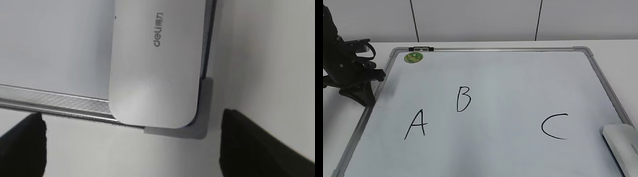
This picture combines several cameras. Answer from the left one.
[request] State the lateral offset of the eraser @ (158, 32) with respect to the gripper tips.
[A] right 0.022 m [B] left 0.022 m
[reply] [A]
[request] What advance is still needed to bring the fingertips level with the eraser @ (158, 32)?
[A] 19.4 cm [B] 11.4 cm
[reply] [B]
